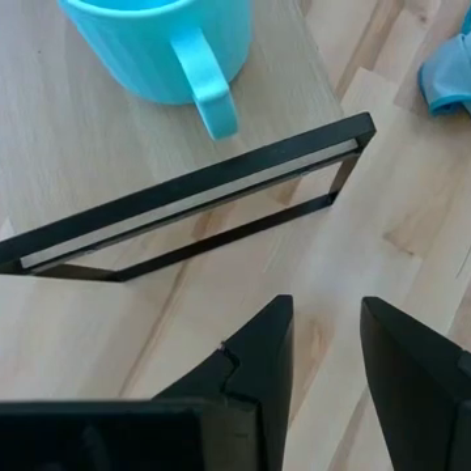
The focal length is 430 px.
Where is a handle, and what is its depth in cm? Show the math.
Pixel: (191, 47)
Opposite edges: (192, 89), (224, 76)
Apparent size = √((224 − 192)² + (89 − 76)²) = 35 px
Actual size ≈ 1.3 cm
Depth = focal length × actual size ÷ apparent size = 430 × 1.3 ÷ 35 = 16.0 cm
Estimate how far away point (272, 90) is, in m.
0.244
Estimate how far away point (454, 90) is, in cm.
37.0
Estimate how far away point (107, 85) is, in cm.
24.1
